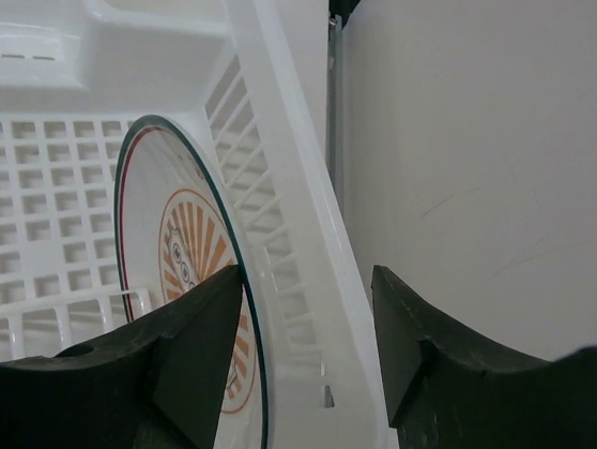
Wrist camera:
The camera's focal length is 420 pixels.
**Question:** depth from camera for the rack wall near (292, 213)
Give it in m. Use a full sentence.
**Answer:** The camera is separated from the rack wall near (292, 213) by 0.269 m.

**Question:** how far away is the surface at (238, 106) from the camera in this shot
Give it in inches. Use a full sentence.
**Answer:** The surface at (238, 106) is at a depth of 12.4 in.

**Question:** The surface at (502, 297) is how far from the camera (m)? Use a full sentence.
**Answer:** From where the picture was taken, the surface at (502, 297) is about 0.273 m away.

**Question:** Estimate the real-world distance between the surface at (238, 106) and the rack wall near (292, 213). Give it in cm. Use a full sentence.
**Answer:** The real-world distance between the surface at (238, 106) and the rack wall near (292, 213) is approximately 10.2 cm.

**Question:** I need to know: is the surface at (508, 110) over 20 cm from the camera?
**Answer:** yes

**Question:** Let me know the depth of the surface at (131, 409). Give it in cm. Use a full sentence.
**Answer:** The camera sees the surface at (131, 409) at a depth of 6.7 cm.

